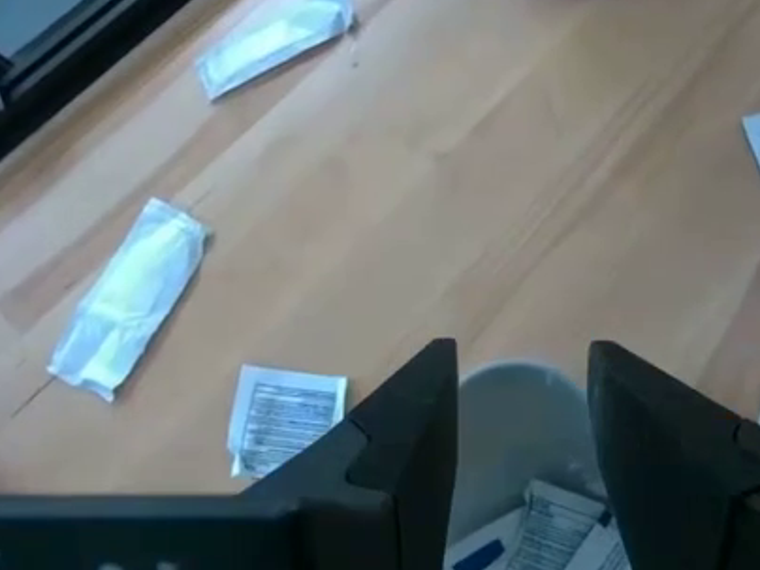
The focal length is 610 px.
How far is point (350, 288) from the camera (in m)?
0.264
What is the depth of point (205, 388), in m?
0.256
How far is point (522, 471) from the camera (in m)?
0.202
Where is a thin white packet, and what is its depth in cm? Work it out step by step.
Position in the image: (264, 46)
Endpoints: (199, 79), (350, 1)
Apparent span = √((350 − 199)² + (79 − 1)²) = 170 px
Physical span ≈ 8.8 cm
Depth = focal length × physical span ÷ apparent span = 610 × 8.8 ÷ 170 = 31.6 cm
